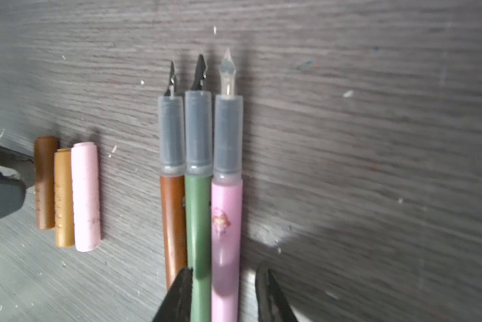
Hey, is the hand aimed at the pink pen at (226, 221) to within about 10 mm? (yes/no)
No

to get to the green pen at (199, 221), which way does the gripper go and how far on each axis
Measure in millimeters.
To get to the green pen at (199, 221): 10 mm left, 17 mm up and 11 mm forward.

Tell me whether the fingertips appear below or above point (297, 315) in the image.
The fingertips appear above point (297, 315) in the image.

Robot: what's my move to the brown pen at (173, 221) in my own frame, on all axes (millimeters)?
Estimate: 21 mm left, 13 mm up and 16 mm forward.

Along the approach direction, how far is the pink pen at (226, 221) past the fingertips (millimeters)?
7 mm ahead.

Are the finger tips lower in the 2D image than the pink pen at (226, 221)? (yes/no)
Yes.

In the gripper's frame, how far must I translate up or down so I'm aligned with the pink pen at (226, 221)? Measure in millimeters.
For the arm to point straight at the pink pen at (226, 221), its up/down shift in the gripper's own frame is 21 mm up.

